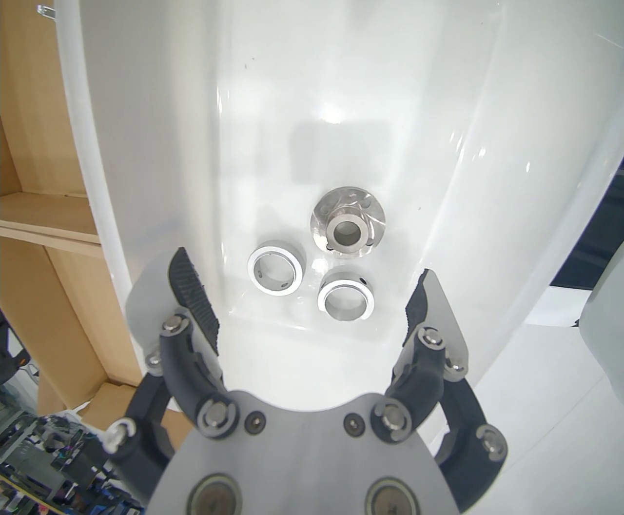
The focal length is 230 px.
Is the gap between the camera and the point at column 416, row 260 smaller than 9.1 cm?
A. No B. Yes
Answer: A
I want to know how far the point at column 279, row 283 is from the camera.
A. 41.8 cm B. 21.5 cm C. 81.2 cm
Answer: B
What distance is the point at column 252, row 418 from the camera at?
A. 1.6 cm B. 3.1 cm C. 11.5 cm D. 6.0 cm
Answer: D
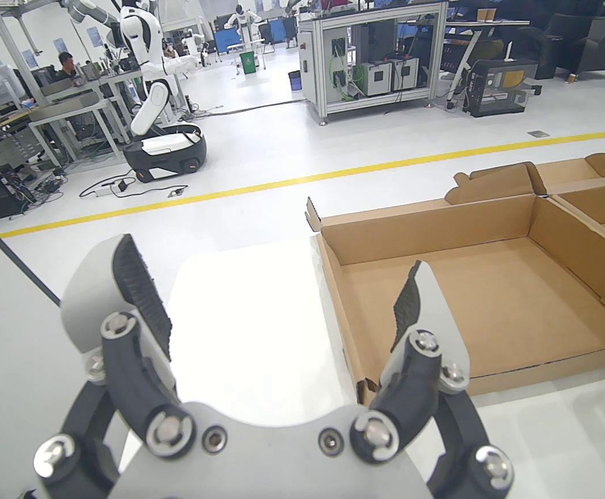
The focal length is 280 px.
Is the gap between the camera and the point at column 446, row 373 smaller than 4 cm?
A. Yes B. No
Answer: B
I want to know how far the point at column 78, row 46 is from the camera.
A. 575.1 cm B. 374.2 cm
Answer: B
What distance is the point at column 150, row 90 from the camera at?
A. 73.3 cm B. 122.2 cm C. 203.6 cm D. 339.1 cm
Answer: C
